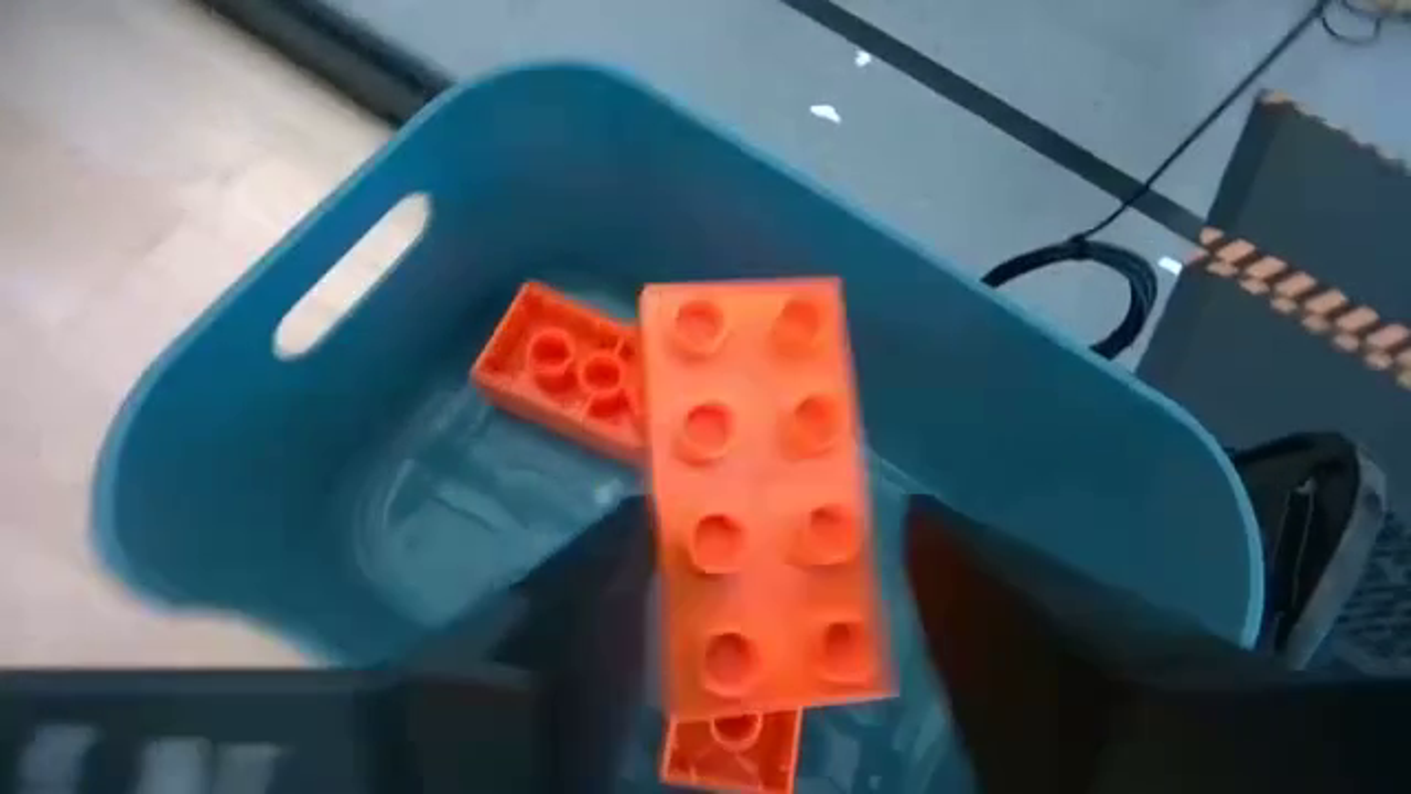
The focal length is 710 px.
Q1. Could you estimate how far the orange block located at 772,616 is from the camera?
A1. 9.9 centimeters

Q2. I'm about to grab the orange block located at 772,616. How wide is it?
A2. 3.1 centimeters

